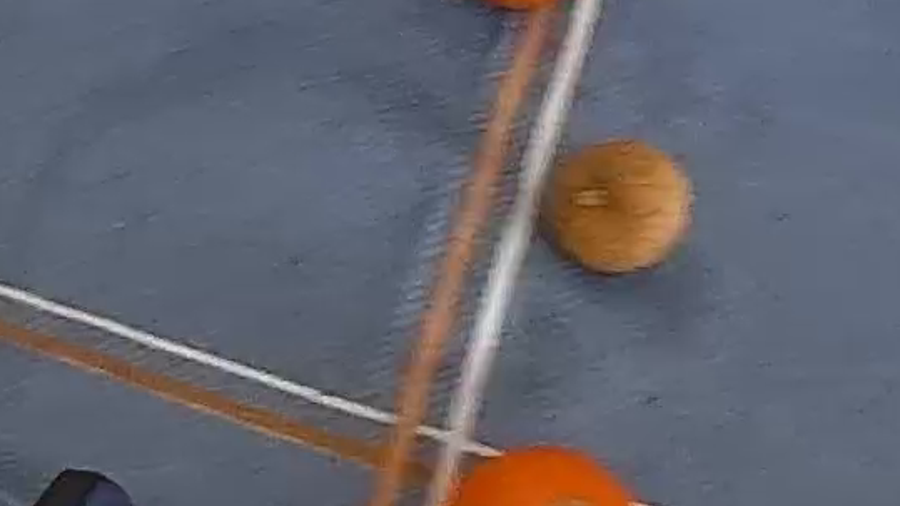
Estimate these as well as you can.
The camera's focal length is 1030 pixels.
(1) In a horizontally flipped, selfie-style version of this photo, is the brown longan on the right or left?
Solution: Left
(2) Hit the brown longan from its right side, as seen in the image: would it move toward the picture's middle?
Solution: Yes
